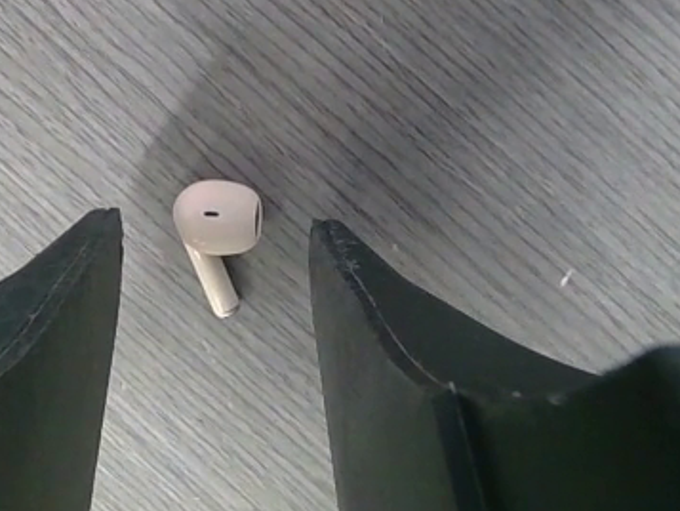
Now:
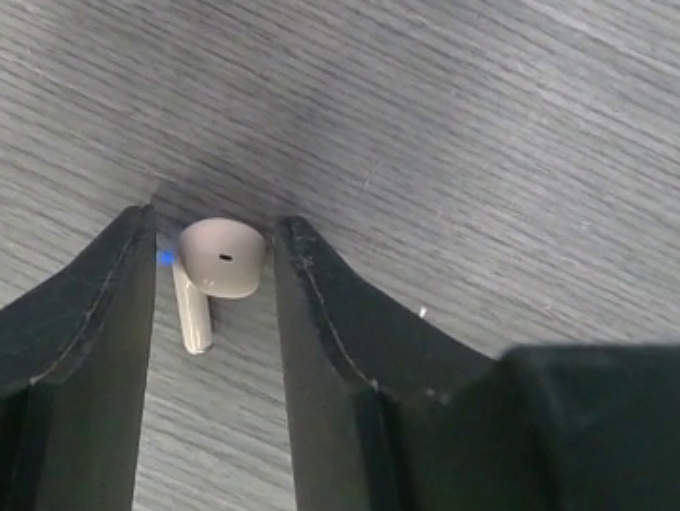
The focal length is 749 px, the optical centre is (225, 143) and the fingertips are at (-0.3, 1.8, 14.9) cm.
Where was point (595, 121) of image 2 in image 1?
out of view
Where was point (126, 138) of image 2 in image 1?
[449, 136]
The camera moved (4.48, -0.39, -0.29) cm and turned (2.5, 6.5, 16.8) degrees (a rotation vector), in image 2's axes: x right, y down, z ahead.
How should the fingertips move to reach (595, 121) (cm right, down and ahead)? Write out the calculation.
Match in image 1: out of view, so can't triangulate
Depth ≈ 13.9 cm
Right of the camera = (x - centre x) * depth / focal length = (595 - 225) * 13.9 / 749 = 6.9 cm
Down from the camera = (y - centre y) * depth / focal length = (121 - 143) * 13.9 / 749 = -0.4 cm
Offset = (right, down, depth) - fingertips = (6.9, -0.4, 13.9) - (-0.3, 1.8, 14.9) = (7.2, -2.2, -1.0) cm
Would the fingertips close on that exact spot? no
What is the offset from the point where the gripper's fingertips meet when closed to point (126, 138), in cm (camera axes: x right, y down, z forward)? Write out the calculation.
Match in image 1: (449, 136)
Lens distortion: small
Without the rotation = (449, 136) rotated by (-2.5, -6.5, -16.8) degrees = (354, 117)
Parallax in x = 354 - 126 = 228 px
Pixels from centre = 354 - 225 = 129 px
Depth = (focal length * move right - pixels from centre * move ahead) / parallax = (749 * 4.48 - 129 * (-0.29)) / 228 = (3355.52 - (-37.41)) / 228 = 3392.93 / 228 = 14.9 cm
Right of the camera = (x - centre x) * depth / focal length = (126 - 225) * 14.9 / 749 = -2.0 cm
Down from the camera = (y - centre y) * depth / focal length = (138 - 143) * 14.9 / 749 = -0.1 cm
Offset = (right, down, depth) - fingertips = (-2.0, -0.1, 14.9) - (-0.3, 1.8, 14.9) = (-1.7, -1.9, 0.0) cm
Would the fingertips close on that exact spot? maybe
